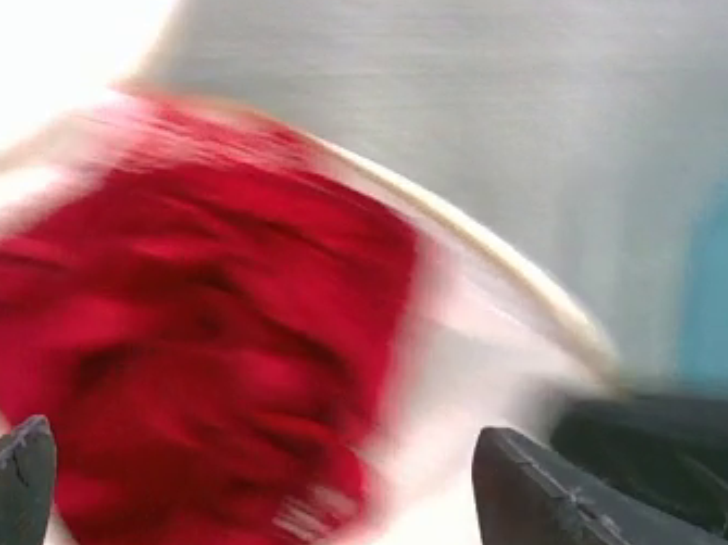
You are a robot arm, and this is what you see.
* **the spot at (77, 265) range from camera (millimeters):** 191
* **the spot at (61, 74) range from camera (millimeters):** 250
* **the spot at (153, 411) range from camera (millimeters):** 201
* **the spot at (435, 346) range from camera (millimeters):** 221
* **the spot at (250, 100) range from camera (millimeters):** 280
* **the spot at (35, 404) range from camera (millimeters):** 189
